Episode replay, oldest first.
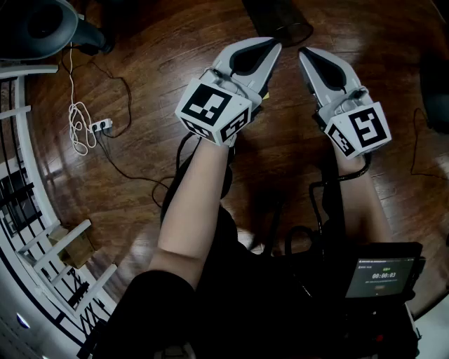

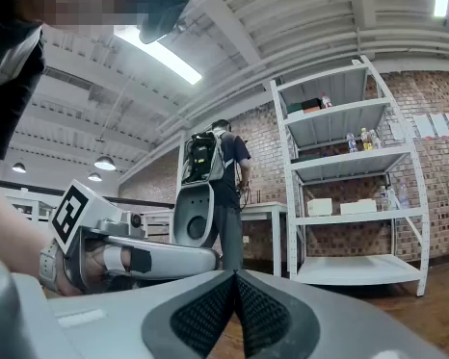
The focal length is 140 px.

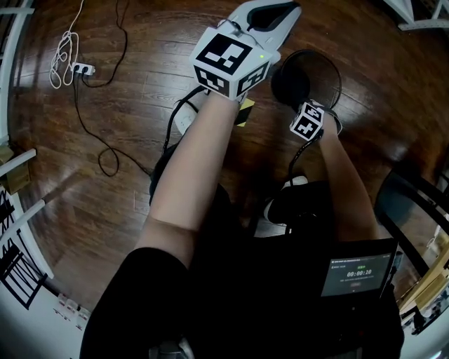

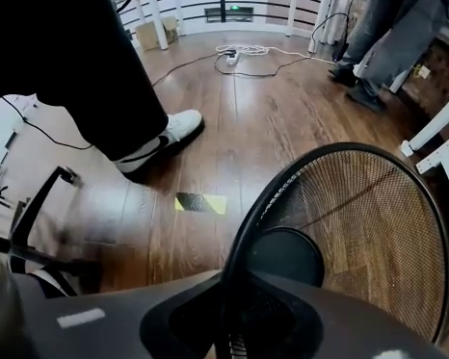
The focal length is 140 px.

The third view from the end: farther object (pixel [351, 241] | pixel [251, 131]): Pixel [251, 131]
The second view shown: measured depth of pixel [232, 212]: 110.0 cm
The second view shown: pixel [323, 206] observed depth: 90.7 cm
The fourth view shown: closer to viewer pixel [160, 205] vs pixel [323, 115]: Pixel [160, 205]
